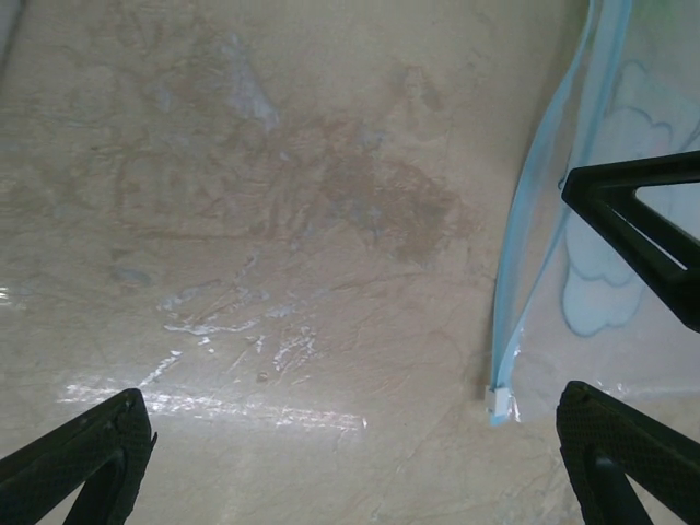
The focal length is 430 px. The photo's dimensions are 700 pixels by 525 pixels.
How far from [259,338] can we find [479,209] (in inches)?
4.93

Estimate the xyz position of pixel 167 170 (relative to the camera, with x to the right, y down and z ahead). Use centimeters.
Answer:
(-6.2, -3.1, 14.7)

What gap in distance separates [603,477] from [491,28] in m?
0.198

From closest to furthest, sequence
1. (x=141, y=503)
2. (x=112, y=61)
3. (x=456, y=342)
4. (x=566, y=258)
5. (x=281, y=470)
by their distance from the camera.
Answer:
(x=112, y=61)
(x=141, y=503)
(x=281, y=470)
(x=456, y=342)
(x=566, y=258)

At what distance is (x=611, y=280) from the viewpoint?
0.278 m

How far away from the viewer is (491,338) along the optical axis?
23.2 centimetres

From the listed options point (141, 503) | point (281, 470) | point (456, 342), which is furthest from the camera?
point (456, 342)

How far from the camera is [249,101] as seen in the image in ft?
0.513

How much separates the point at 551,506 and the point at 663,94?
0.926 feet

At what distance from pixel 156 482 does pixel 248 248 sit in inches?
3.74

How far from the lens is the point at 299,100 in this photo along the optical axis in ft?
0.541

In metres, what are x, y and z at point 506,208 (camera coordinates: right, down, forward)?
(0.085, -0.027, 0.225)

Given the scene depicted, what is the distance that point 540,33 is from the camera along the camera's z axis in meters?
0.220

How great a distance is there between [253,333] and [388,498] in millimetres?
117

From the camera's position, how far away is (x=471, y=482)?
0.789 feet

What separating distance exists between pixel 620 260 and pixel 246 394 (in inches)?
9.95

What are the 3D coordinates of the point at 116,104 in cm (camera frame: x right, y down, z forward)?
(-7.4, -5.0, 13.7)

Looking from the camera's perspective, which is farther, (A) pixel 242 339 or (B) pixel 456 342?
(B) pixel 456 342

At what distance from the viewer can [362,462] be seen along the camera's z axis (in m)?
0.203

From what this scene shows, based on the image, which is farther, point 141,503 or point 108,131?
point 141,503

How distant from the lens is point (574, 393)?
0.278 feet

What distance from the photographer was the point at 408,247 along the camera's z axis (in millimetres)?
199

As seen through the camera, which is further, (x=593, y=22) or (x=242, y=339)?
(x=593, y=22)
